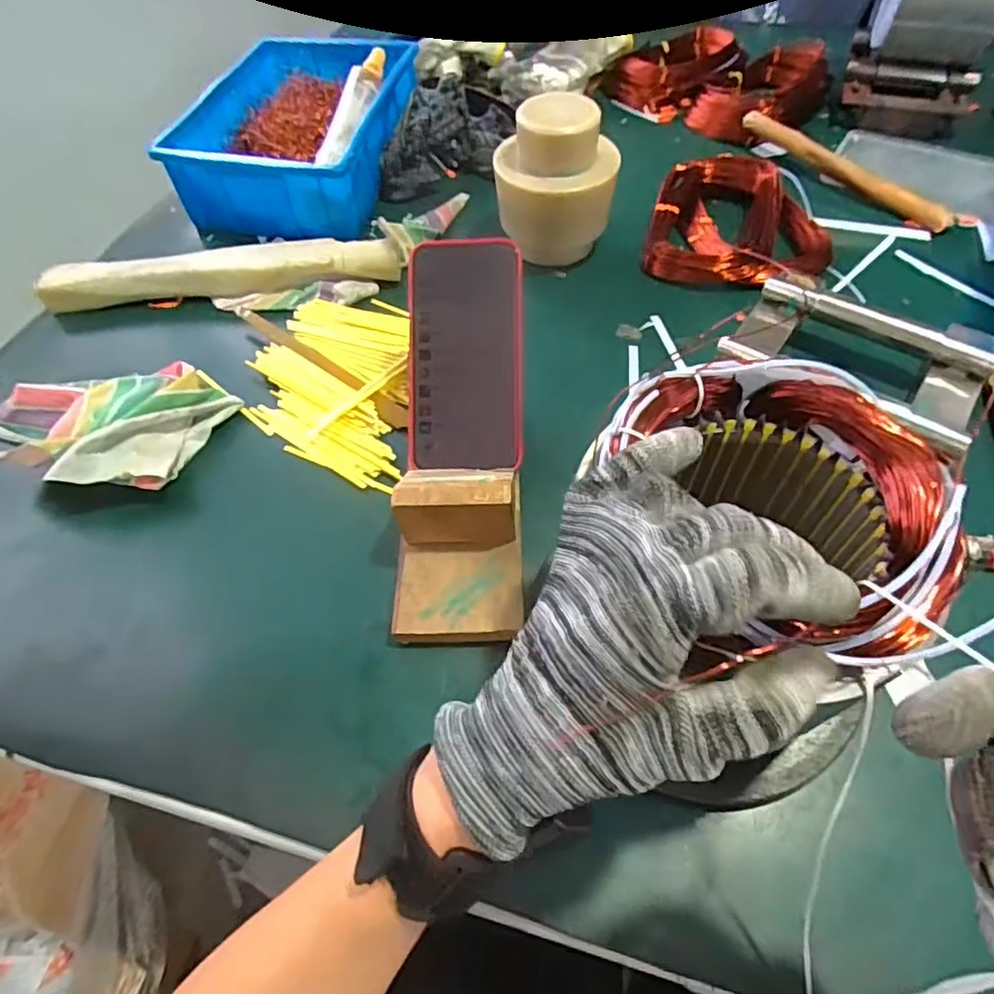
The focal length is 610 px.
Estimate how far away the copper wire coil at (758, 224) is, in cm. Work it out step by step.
Edge pixels: (643, 245), (832, 244)
Physical size parallel to the image plane ≈ 18.7 cm
Apparent size = √((832 − 643)² + (245 − 244)²) = 189 px
Depth = focal length × physical size / apparent size = 610 × 18.7 / 189 = 60.4 cm
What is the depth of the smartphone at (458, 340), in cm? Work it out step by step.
Edge pixels: (466, 240), (466, 470)
Physical size parallel to the image plane ≈ 16.6 cm
Apparent size = 470 − 240 = 230 px
Depth = focal length × physical size / apparent size = 610 × 16.6 / 230 = 44.0 cm
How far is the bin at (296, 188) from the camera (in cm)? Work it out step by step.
Edge pixels: (152, 143), (390, 141)
Physical size parallel to the image plane ≈ 26.6 cm
Apparent size = √((390 − 152)² + (143 − 141)²) = 238 px
Depth = focal length × physical size / apparent size = 610 × 26.6 / 238 = 68.2 cm
